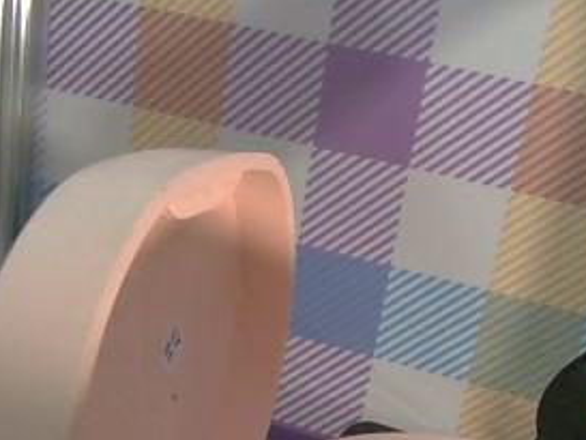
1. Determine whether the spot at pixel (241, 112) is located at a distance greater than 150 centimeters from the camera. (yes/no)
no
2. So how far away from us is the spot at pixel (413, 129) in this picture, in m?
0.716 meters from the camera.
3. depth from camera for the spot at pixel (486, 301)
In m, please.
Estimated at 0.716 meters.
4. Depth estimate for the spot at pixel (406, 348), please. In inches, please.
That's 29.5 inches.
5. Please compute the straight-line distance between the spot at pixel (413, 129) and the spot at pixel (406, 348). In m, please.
Looks like 0.194 meters.
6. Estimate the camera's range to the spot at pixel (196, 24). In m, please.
It's about 0.771 meters away.
